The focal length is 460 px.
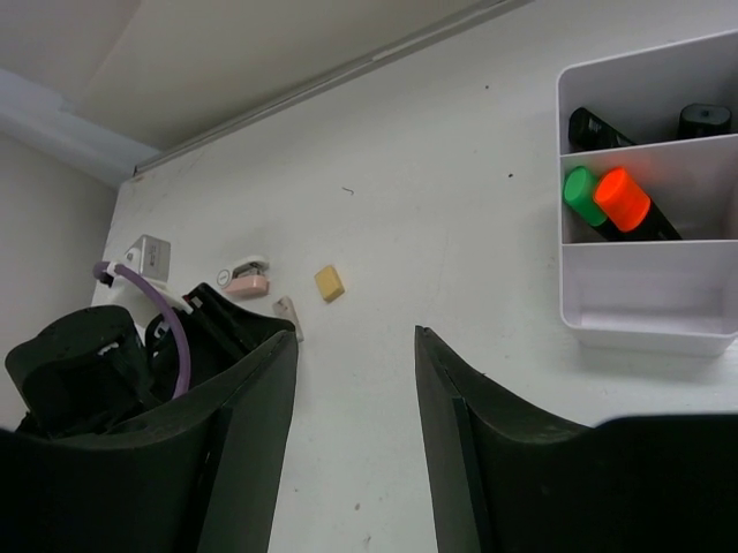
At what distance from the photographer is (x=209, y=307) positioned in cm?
38.9

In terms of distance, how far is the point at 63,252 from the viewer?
785 millimetres

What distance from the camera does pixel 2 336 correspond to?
2.229 feet

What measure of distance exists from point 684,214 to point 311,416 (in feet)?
1.171

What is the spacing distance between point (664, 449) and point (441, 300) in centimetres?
38.7

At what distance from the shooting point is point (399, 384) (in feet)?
1.351

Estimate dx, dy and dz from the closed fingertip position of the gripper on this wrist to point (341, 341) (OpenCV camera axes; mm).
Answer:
(-24, 43, 310)

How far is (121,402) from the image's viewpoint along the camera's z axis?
30.2 cm

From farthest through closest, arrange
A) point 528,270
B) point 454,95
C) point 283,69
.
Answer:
point 283,69 → point 454,95 → point 528,270

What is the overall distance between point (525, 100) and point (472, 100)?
5.6 centimetres

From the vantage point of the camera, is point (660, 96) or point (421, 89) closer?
point (660, 96)

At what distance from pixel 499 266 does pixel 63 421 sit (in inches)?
13.57

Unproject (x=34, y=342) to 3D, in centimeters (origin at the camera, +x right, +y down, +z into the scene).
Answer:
(-22.6, 4.2, 30.2)

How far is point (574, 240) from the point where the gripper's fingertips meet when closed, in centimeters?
22.2

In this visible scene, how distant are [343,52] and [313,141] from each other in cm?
13.1

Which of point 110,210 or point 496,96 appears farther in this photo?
point 110,210

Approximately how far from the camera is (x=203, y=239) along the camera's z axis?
0.635 metres

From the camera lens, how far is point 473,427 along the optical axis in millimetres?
72

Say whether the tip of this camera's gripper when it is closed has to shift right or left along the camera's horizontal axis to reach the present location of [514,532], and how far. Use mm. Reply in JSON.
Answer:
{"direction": "right", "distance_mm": 23}

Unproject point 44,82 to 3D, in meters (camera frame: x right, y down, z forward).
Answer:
(-0.508, -0.307, 0.700)

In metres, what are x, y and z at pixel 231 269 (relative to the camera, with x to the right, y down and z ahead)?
(-0.167, -0.013, 0.543)

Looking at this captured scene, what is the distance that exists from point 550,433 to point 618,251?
0.245m

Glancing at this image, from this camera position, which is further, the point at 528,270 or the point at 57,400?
the point at 528,270

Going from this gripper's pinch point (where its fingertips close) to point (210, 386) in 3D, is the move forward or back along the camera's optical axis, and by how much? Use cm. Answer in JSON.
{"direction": "back", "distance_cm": 5.3}

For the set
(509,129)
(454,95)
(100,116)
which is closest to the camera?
(509,129)

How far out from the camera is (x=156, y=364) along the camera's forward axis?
1.120 ft

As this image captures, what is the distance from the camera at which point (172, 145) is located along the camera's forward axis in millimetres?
837
